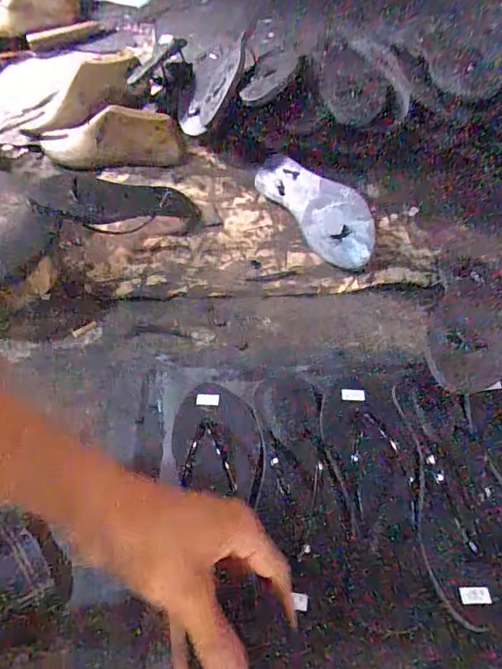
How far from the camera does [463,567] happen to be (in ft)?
1.337

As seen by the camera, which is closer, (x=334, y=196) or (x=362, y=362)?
(x=362, y=362)

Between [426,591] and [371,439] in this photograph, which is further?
[371,439]

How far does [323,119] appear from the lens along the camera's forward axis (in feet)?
2.131

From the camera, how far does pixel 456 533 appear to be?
422 mm

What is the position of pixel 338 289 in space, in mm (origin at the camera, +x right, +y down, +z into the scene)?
(114, -58, 610)

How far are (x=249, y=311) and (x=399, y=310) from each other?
0.185m

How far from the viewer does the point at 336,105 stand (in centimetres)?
63.2

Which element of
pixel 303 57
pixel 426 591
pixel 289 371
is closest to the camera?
pixel 426 591

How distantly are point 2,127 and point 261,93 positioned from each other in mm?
476

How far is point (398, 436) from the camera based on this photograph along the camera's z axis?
0.477 m

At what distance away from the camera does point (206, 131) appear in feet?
2.383

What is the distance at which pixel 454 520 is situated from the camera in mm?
428

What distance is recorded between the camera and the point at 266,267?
0.630m

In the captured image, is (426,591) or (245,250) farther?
(245,250)

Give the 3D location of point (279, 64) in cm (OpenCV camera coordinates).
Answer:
(3.8, -36.0, 62.6)

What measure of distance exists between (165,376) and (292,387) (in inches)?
5.71

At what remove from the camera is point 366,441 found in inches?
18.65

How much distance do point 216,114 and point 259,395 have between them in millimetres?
443

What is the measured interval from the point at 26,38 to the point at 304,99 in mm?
698

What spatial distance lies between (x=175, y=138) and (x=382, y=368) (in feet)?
1.577

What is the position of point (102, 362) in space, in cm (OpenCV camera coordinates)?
(-17.4, 3.2, 55.2)

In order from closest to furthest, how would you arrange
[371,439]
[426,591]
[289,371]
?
[426,591] < [371,439] < [289,371]
